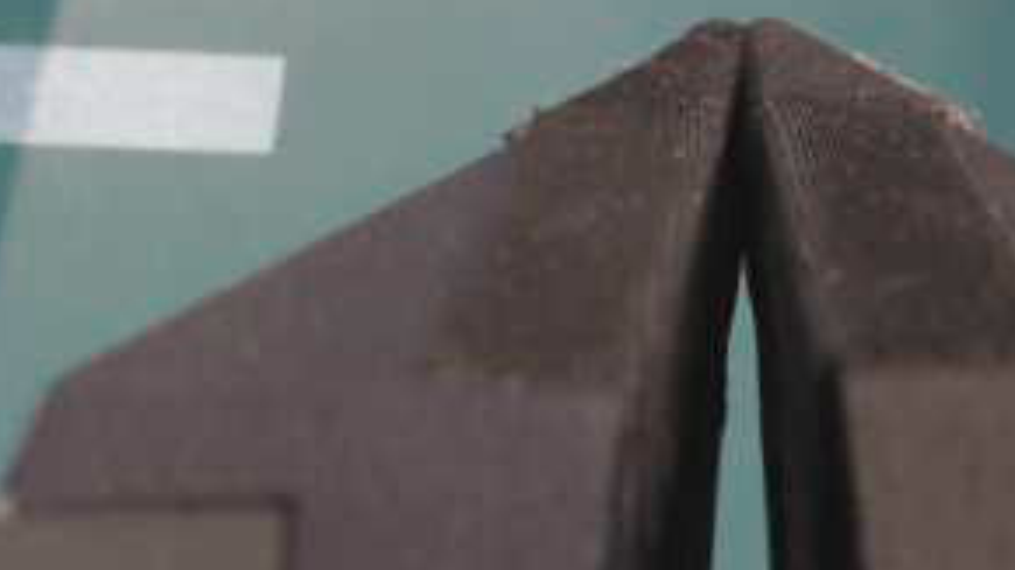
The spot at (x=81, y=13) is 0.0 cm above the work surface.
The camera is 26.2 cm above the work surface.
